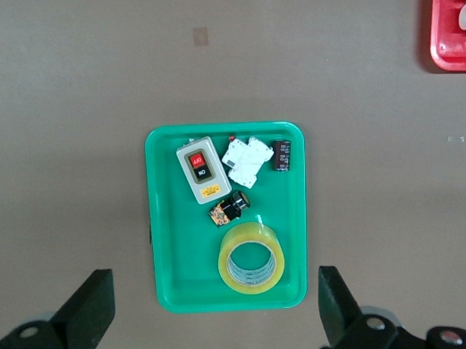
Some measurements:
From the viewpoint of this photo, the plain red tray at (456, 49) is 22.8 inches away.
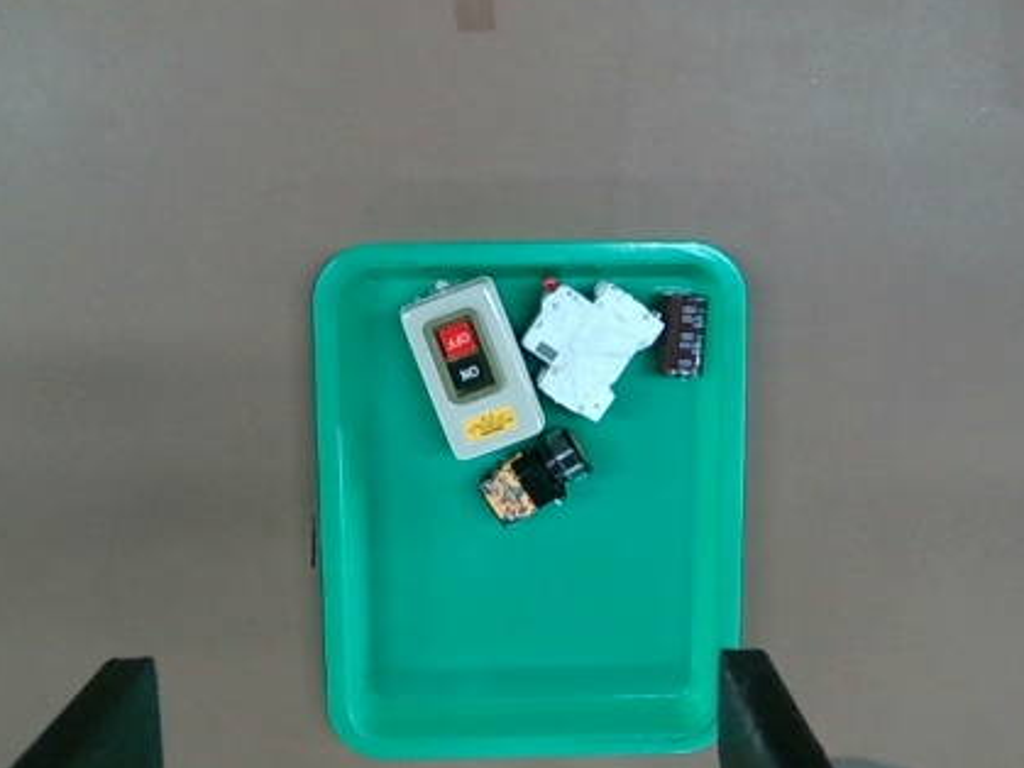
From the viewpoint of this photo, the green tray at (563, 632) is 24.7 inches away.
